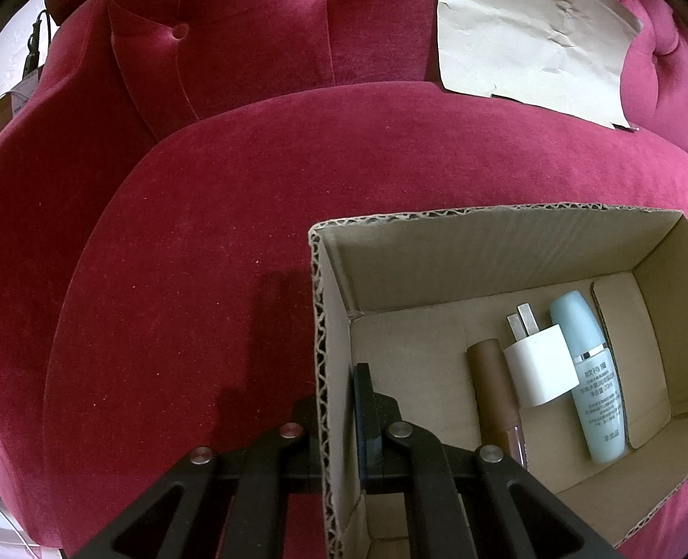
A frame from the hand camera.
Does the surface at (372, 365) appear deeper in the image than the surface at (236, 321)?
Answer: No.
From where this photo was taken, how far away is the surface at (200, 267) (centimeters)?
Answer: Approximately 17.1 centimetres.
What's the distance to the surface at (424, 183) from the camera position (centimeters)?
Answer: About 18.0 centimetres.
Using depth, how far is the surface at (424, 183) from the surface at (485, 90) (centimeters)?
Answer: 17.6 centimetres
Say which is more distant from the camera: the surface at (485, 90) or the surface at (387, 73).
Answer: The surface at (387, 73) is further away.
